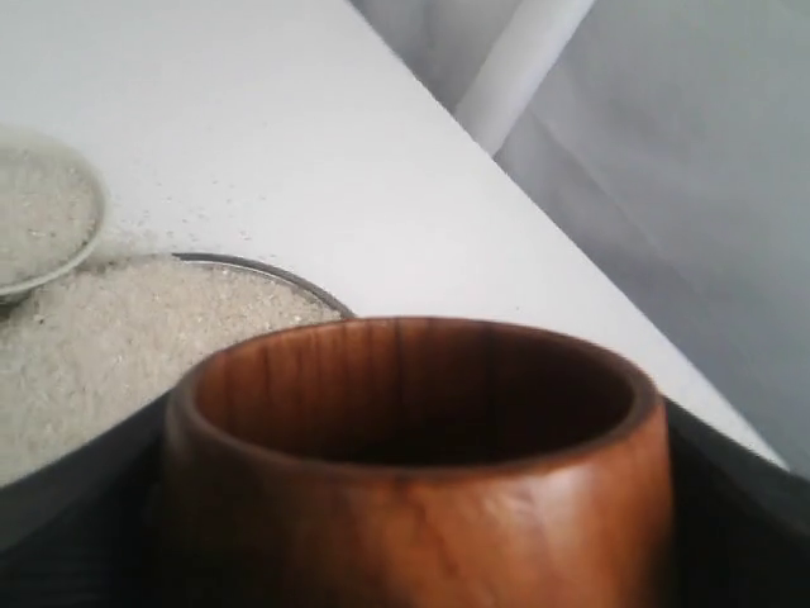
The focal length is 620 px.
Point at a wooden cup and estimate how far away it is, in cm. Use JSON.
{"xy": [418, 508], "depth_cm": 6.4}
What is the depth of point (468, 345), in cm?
12.9
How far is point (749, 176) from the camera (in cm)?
55.1
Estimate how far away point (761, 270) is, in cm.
56.7
